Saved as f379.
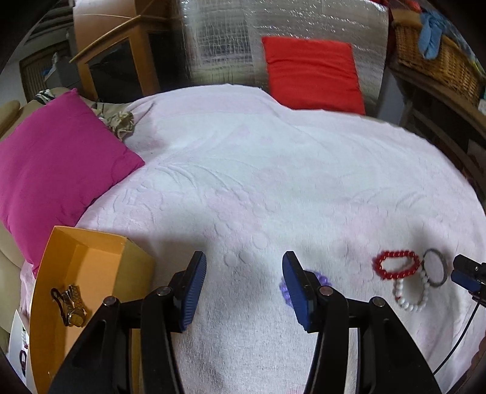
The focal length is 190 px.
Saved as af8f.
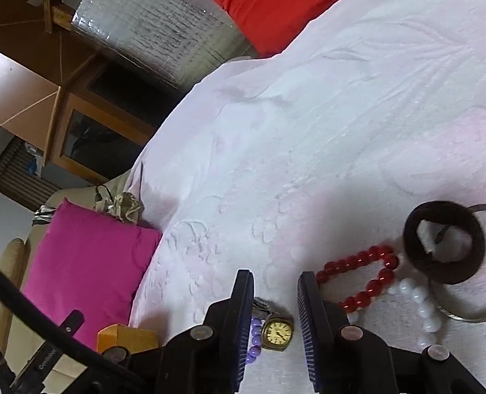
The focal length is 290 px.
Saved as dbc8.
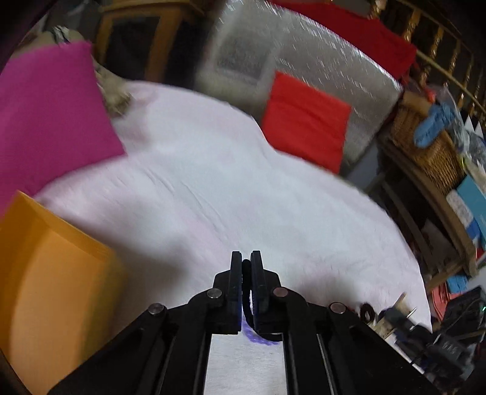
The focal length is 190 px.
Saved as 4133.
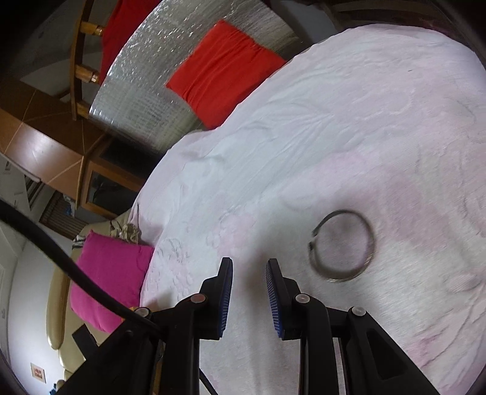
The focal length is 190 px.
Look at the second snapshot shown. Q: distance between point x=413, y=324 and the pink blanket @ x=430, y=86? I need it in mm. about 171 mm
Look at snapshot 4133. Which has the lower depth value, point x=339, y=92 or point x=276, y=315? point x=276, y=315
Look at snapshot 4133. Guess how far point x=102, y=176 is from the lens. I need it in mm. about 753 mm
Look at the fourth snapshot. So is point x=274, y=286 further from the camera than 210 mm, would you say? no
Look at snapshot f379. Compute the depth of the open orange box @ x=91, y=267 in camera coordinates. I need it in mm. about 201 mm
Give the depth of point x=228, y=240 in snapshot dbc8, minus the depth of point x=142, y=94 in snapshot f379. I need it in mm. -348 mm
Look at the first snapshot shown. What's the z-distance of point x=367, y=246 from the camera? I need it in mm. about 193 mm
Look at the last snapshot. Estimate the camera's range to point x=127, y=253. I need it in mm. about 542 mm
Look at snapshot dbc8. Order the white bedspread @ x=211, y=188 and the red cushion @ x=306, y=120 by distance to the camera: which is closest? the white bedspread
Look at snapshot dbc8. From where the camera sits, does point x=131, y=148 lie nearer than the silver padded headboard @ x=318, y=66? yes
